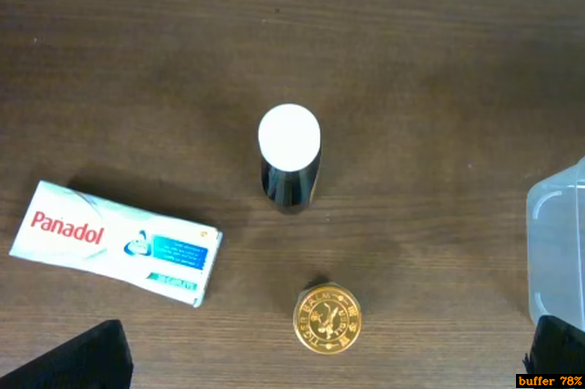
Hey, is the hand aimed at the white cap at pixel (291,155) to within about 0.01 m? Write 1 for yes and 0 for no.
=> 0
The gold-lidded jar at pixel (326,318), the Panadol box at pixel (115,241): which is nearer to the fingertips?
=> the gold-lidded jar
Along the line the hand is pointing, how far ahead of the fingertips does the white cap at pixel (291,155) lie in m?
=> 0.120 m
